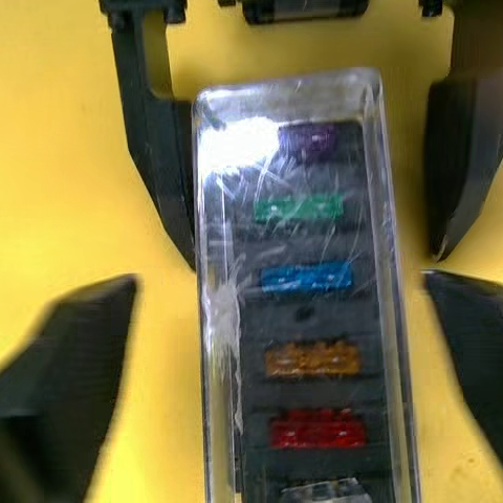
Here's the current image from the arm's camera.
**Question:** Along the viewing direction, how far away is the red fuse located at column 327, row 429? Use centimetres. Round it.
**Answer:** about 9 centimetres

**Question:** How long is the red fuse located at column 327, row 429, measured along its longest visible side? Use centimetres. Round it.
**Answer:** about 2 centimetres

